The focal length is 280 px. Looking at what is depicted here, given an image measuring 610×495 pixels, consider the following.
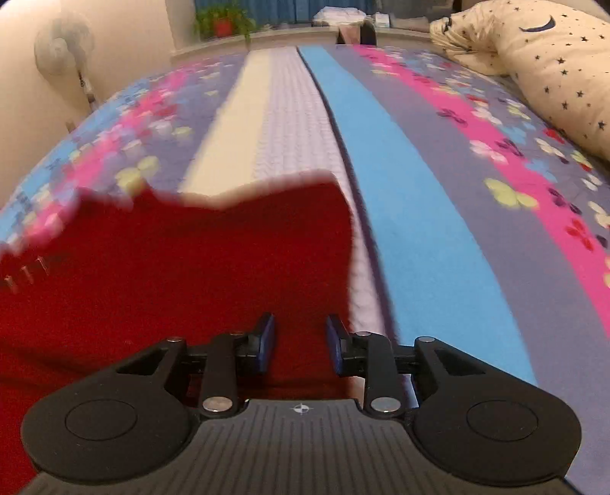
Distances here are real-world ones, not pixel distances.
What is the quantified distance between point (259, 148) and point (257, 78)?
0.479m

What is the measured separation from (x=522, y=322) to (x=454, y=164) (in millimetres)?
236

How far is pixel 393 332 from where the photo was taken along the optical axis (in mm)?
182

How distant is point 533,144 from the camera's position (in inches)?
15.53

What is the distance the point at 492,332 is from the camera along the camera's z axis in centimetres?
17.1

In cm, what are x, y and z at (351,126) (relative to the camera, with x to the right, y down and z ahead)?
(7.5, -20.1, 41.1)

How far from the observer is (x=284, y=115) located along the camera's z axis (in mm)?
463

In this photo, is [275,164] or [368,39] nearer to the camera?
[275,164]

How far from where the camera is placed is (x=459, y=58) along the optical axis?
0.827m

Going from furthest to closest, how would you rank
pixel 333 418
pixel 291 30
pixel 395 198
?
pixel 291 30 > pixel 395 198 > pixel 333 418

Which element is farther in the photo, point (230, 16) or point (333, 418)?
point (230, 16)

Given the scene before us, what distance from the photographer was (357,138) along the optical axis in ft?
1.247

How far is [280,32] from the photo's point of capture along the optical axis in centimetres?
140.4

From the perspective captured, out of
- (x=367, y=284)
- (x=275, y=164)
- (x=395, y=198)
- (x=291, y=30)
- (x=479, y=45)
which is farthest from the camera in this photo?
(x=291, y=30)

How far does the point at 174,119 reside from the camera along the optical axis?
0.535 metres

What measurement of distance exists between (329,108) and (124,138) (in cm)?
45.5

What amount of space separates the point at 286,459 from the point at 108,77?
2.171m

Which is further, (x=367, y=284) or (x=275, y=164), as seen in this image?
(x=275, y=164)

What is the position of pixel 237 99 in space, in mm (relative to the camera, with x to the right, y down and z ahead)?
(-149, -352, 566)

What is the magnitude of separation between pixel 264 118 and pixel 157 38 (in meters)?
1.606

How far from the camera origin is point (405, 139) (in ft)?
1.238

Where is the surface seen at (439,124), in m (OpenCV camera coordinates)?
(0.240, -0.230, 0.425)

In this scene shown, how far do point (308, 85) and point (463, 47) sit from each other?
792mm
